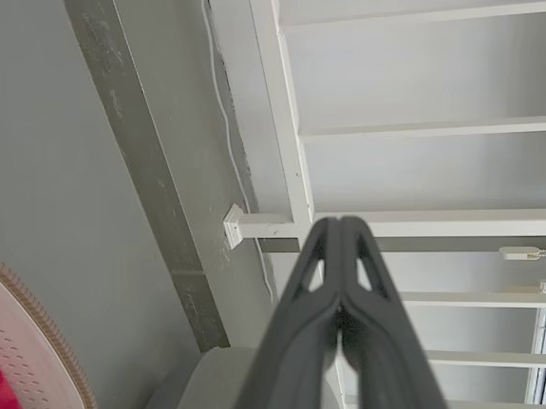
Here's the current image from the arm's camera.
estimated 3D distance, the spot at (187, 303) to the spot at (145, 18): 52.9 centimeters.
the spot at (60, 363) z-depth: 48.2 centimeters.
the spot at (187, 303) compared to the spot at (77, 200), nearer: The spot at (77, 200).
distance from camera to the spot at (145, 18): 73.4 centimeters.
